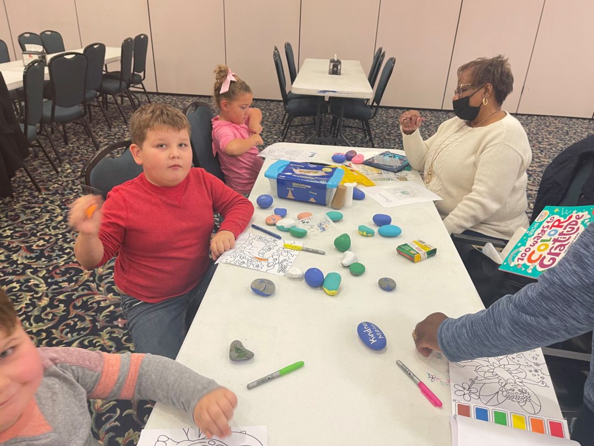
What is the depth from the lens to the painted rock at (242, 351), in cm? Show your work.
Edges: (228, 354), (254, 354)
True span across the view ≈ 5.5 cm
Span in the image = 254 - 228 = 26 px
Focal length ≈ 390 px
Depth = focal length · true span / span in the image = 390 · 5.5 / 26 = 82.5 cm
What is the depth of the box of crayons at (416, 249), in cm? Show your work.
Edges: (396, 248), (436, 252)
True span across the view ≈ 12.7 cm
Span in the image = √((436 - 396)² + (252 - 248)²) = 40 px
Depth = focal length · true span / span in the image = 390 · 12.7 / 40 = 123.8 cm
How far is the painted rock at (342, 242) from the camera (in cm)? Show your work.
Edges: (343, 233), (343, 252)
True span across the view ≈ 5.9 cm
Span in the image = 252 - 233 = 19 px
Depth = focal length · true span / span in the image = 390 · 5.9 / 19 = 121.1 cm
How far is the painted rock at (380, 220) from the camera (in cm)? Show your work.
Edges: (372, 220), (391, 220)
True span across the view ≈ 7.0 cm
Span in the image = 391 - 372 = 19 px
Depth = focal length · true span / span in the image = 390 · 7.0 / 19 = 143.7 cm
